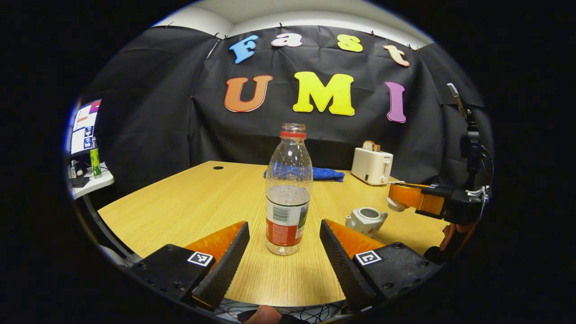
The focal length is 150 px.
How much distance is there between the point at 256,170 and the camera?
642mm

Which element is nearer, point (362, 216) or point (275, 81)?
point (362, 216)

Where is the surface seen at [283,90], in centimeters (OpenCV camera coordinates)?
(-2.0, -45.0, 66.6)

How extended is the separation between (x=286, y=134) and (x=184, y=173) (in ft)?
1.858

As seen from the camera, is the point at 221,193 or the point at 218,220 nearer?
the point at 218,220

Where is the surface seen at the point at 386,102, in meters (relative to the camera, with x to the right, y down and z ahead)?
(0.551, -0.394, 0.590)

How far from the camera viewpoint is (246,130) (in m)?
0.707

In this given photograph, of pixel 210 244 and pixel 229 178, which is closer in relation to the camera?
pixel 210 244

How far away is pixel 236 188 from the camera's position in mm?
426

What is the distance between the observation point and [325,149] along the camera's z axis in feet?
2.272

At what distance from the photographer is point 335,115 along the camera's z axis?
0.658m

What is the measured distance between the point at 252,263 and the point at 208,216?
0.157 m

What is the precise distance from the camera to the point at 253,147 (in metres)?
0.728

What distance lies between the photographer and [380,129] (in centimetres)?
63.5

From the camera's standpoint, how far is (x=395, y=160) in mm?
680

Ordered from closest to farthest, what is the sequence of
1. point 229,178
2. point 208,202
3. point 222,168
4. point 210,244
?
point 210,244 < point 208,202 < point 229,178 < point 222,168

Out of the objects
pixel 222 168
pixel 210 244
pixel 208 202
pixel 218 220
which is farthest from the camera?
pixel 222 168

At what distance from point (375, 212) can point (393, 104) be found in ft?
2.443

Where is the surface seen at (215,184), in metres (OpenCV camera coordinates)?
(-0.238, 0.074, 0.430)

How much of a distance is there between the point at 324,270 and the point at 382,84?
3.170ft

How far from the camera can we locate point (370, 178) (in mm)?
510

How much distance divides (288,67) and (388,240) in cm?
93.8

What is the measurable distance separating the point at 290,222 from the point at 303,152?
93 mm
